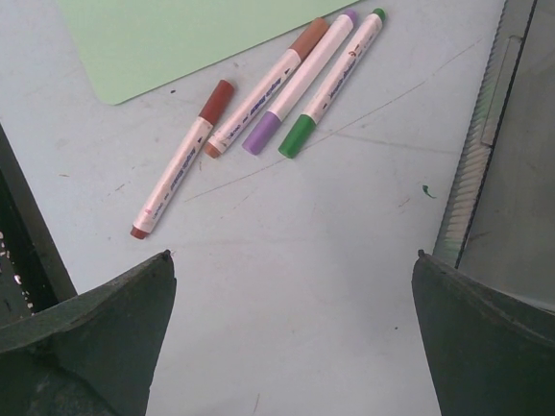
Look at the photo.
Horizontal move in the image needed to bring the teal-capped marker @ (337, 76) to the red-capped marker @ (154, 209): left.
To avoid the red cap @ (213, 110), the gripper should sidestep right.
